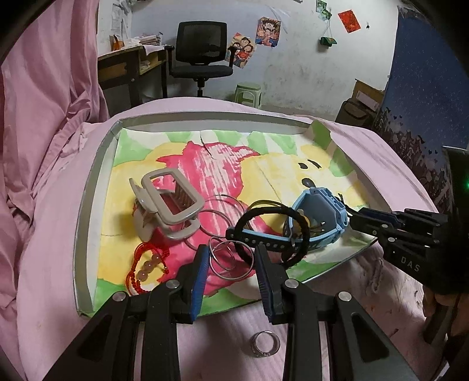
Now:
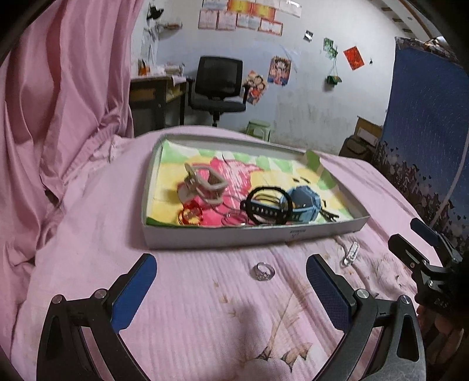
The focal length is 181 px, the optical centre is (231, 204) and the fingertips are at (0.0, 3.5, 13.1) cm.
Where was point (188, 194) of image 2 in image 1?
[144, 225]
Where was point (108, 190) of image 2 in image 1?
[52, 223]
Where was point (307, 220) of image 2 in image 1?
[326, 244]
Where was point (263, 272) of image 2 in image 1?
[264, 347]
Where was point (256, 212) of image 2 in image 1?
[251, 244]
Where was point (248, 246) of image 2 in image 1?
[241, 306]
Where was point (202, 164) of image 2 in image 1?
[171, 158]
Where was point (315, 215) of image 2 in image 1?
[337, 235]
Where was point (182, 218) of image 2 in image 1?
[133, 283]
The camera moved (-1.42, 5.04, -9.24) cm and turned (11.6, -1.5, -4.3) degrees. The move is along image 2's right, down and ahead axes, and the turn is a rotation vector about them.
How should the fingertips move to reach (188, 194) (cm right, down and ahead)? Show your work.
Same point in image 1: (144, 225)
Lens distortion: small
Without the rotation = (144, 225) rotated by (-11.6, 1.5, 4.3) degrees = (144, 256)
Parallax in y = 256 - 194 = 62 px
Pixels from centre = 256 - 204 = 52 px
Depth = (focal length * move down - pixels from centre * move ahead) / parallax = (181 * 5.04 - 52 * (-9.24)) / 62 = (912.24 - (-480.48)) / 62 = 1392.72 / 62 = 22.5 cm
Right of the camera ~ -5.5 cm
Down from the camera ~ -1.2 cm
Offset = (right, down, depth) - fingertips = (-5.5, -1.2, 22.5) - (0.0, 3.5, 13.1) = (-5.5, -4.7, 9.4) cm
Would the fingertips close on that exact spot? no
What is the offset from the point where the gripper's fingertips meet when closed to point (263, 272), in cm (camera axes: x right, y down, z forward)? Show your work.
Same point in image 1: (264, 347)
Lens distortion: too large to triangulate
Depth ~ 16.4 cm
Right of the camera ~ 3.1 cm
Down from the camera ~ 6.6 cm
Offset = (right, down, depth) - fingertips = (3.1, 6.6, 16.4) - (0.0, 3.5, 13.1) = (3.1, 3.1, 3.3) cm
Would the fingertips close on that exact spot? no
